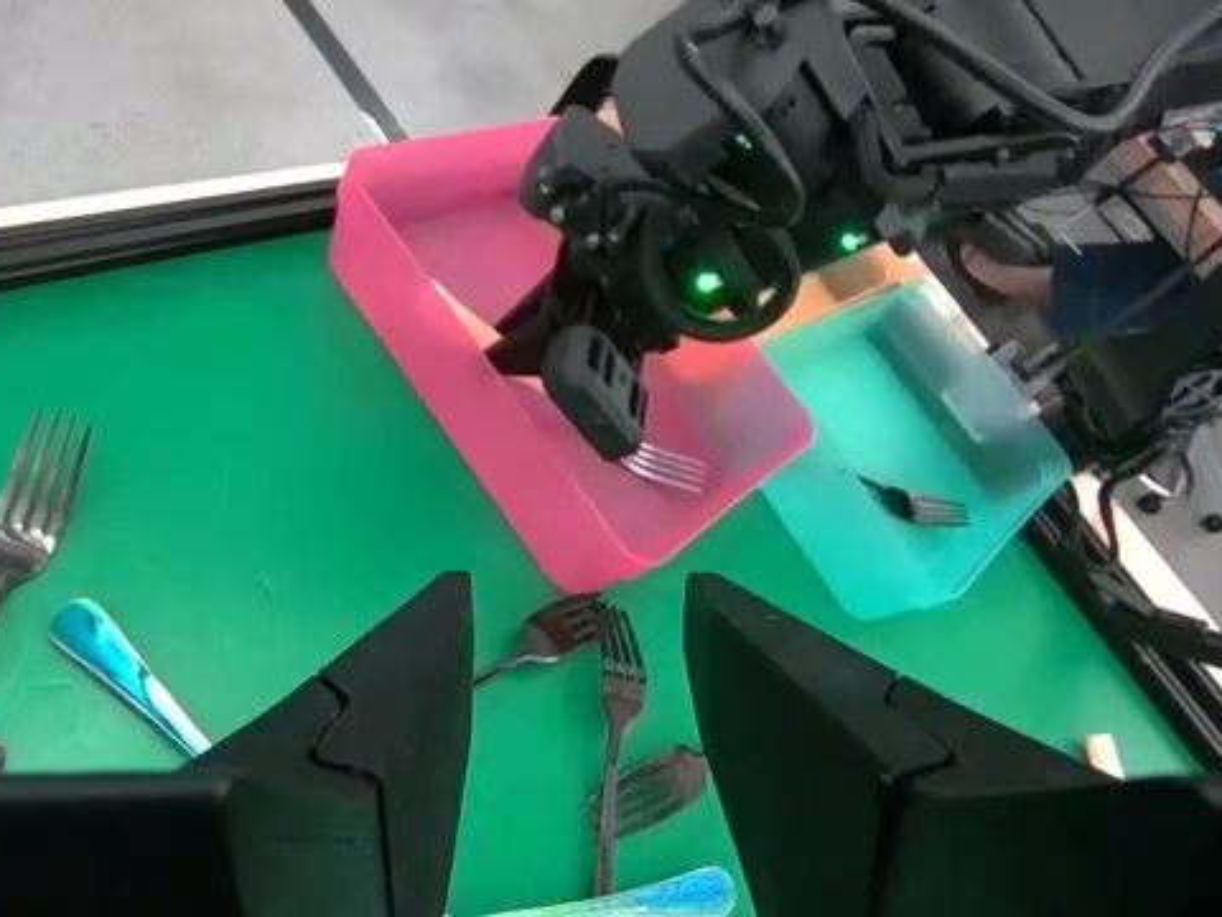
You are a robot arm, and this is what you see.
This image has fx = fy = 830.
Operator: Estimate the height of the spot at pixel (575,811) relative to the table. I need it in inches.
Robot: 0.0
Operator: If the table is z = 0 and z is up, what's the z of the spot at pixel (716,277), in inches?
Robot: 5.9
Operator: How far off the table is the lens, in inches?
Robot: 13.5
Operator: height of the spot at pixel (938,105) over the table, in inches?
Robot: 9.8
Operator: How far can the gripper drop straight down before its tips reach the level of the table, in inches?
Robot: 10.0
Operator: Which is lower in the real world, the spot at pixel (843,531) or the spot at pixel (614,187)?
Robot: spot at pixel (843,531)
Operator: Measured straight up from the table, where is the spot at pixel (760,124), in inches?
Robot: 9.0
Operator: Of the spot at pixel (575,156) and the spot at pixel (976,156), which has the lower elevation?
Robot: spot at pixel (575,156)
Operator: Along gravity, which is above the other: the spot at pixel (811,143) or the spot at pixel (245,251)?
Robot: spot at pixel (811,143)
